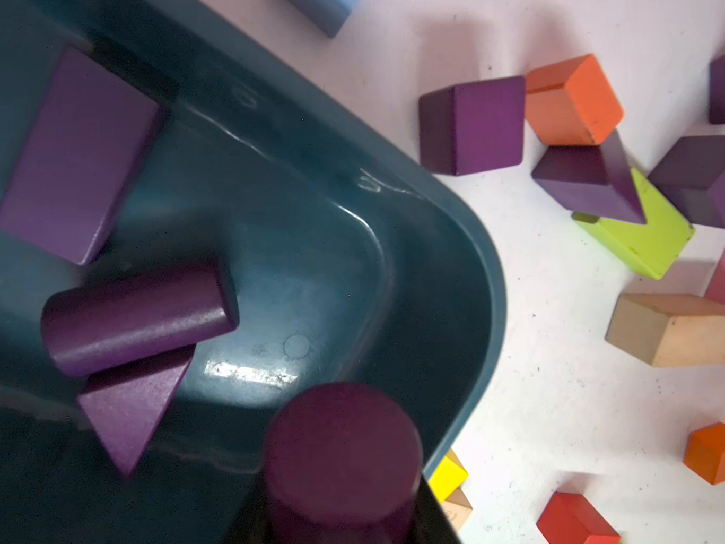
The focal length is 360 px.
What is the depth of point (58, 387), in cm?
15.1
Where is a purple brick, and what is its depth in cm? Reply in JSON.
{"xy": [97, 123], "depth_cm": 11.3}
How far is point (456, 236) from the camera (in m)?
0.105
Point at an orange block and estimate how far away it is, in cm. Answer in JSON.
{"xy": [575, 110], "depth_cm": 13.6}
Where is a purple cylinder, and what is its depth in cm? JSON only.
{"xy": [341, 466], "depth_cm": 6.1}
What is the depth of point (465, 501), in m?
0.219
